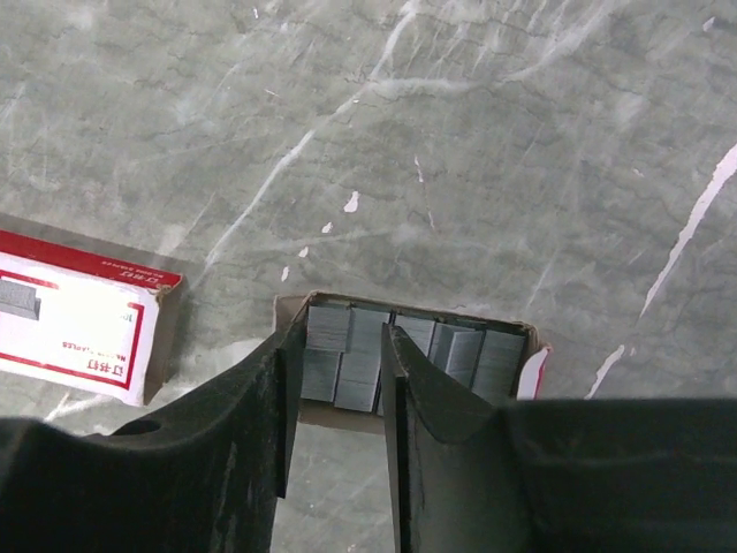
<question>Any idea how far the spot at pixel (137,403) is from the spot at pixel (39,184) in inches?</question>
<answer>2.9 in</answer>
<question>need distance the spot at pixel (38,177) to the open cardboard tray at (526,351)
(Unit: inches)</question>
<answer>6.3 in</answer>
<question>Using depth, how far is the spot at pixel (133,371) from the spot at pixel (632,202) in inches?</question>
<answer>6.3 in</answer>
